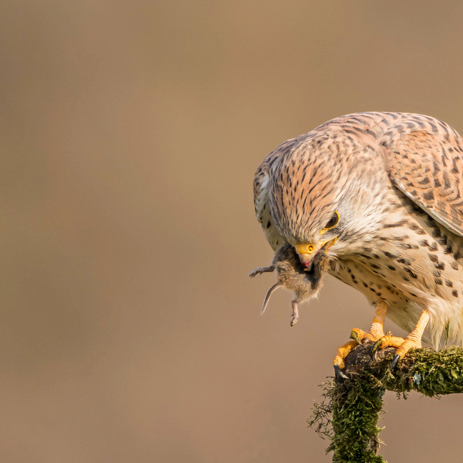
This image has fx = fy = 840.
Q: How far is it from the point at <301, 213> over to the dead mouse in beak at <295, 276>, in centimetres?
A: 3.9
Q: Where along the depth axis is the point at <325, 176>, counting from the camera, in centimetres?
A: 43.3
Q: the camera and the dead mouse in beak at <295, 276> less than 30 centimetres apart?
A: No.
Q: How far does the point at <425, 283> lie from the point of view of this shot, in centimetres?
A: 47.0
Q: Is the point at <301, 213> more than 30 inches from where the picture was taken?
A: No.
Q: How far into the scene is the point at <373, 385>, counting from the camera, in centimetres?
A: 45.3
